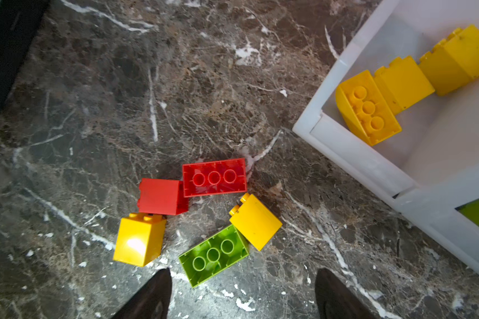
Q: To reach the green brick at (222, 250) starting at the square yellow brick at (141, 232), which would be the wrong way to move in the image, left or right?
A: Left
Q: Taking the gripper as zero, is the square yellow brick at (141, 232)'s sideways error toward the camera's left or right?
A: Left
